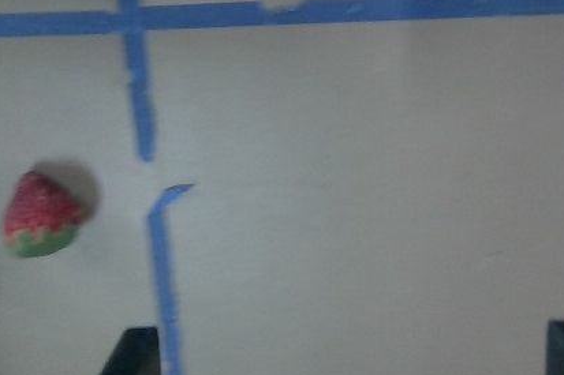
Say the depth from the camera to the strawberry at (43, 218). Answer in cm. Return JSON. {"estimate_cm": 26.4}
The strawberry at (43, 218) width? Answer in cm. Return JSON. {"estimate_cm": 3.0}
